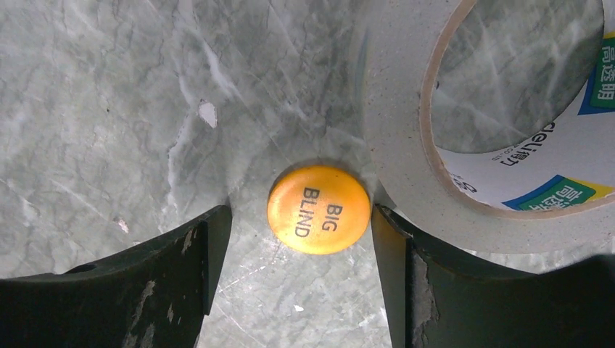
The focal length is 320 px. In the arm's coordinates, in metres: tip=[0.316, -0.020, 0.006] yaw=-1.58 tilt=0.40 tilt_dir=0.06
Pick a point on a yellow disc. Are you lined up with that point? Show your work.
Yellow disc: pixel (319, 206)
Going straight down, the gripper lands at: (300, 212)
Error right in the picture ≈ 0.009 m
Error up in the picture ≈ 0.005 m
Picture right, in the arm's axes = (cos(yaw), sin(yaw)) = (cos(-1.58), sin(-1.58)) = (-0.009, -1.000)
Picture up, in the arm's axes = (-sin(yaw), cos(yaw)) = (1.000, -0.009)
Move = error right × picture right + error up × picture up = 0.009 × (-0.009, -1.000) + 0.005 × (1.000, -0.009) = (0.005, -0.009) m
Goal = tip + move = (0.316, -0.020) + (0.005, -0.009) = (0.321, -0.029) m
Length of the move = √(0.005² + (-0.009)²) = 0.010 m
Lined up (within 0.02 m)? 0.010 < 0.02, so yes
